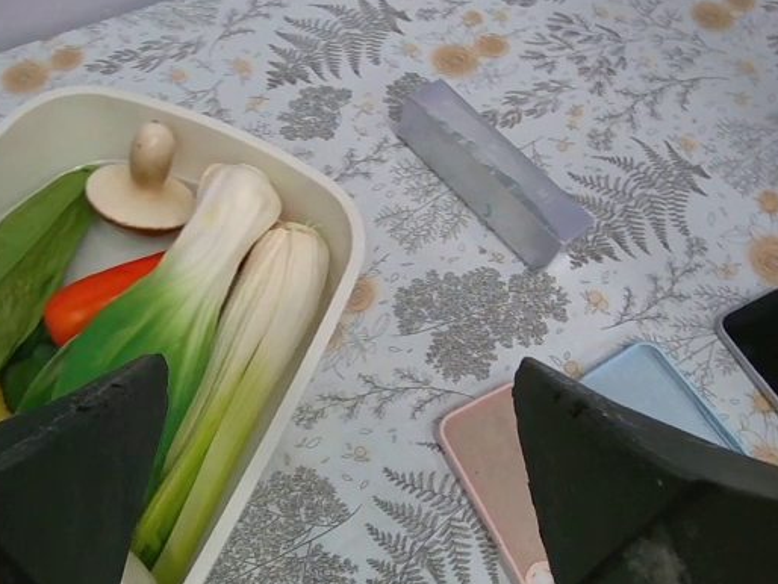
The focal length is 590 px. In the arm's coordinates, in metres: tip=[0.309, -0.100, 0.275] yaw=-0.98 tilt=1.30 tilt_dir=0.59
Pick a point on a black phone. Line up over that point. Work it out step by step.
Black phone: pixel (774, 335)
Going straight down, the gripper lands at: (337, 490)
Offset right in the image ≈ 0.317 m
Offset up in the image ≈ 0.109 m
Image right, in the arm's axes = (cos(yaw), sin(yaw)) = (cos(-0.98), sin(-0.98)) = (0.557, -0.830)
Image up, in the arm's axes = (-sin(yaw), cos(yaw)) = (0.830, 0.557)
Move = offset right × image right + offset up × image up = 0.317 × (0.557, -0.830) + 0.109 × (0.830, 0.557) = (0.267, -0.202) m
Target = tip + move = (0.309, -0.100) + (0.267, -0.202) = (0.576, -0.302) m
Length of the move = √(0.267² + (-0.202)²) = 0.335 m
Lined up before the move (within 0.02 m)? 0.335 ≥ 0.02, so no
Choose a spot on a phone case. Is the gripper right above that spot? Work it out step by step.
Phone case: pixel (479, 433)
Going straight down, the gripper lands at: (337, 490)
Offset right in the image ≈ 0.096 m
Offset up in the image ≈ 0.037 m
Image right, in the arm's axes = (cos(yaw), sin(yaw)) = (cos(-0.98), sin(-0.98)) = (0.557, -0.830)
Image up, in the arm's axes = (-sin(yaw), cos(yaw)) = (0.830, 0.557)
Move = offset right × image right + offset up × image up = 0.096 × (0.557, -0.830) + 0.037 × (0.830, 0.557) = (0.084, -0.059) m
Target = tip + move = (0.309, -0.100) + (0.084, -0.059) = (0.393, -0.159) m
Length of the move = √(0.084² + (-0.059)²) = 0.103 m
Lined up (within 0.02 m)? 0.103 ≥ 0.02, so no
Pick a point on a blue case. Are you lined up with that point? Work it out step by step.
Blue case: pixel (639, 377)
Going straight down, the gripper lands at: (337, 490)
Offset right in the image ≈ 0.215 m
Offset up in the image ≈ 0.078 m
Image right, in the arm's axes = (cos(yaw), sin(yaw)) = (cos(-0.98), sin(-0.98)) = (0.557, -0.830)
Image up, in the arm's axes = (-sin(yaw), cos(yaw)) = (0.830, 0.557)
Move = offset right × image right + offset up × image up = 0.215 × (0.557, -0.830) + 0.078 × (0.830, 0.557) = (0.184, -0.135) m
Target = tip + move = (0.309, -0.100) + (0.184, -0.135) = (0.493, -0.235) m
Length of the move = √(0.184² + (-0.135)²) = 0.228 m
Lined up (within 0.02 m)? 0.228 ≥ 0.02, so no
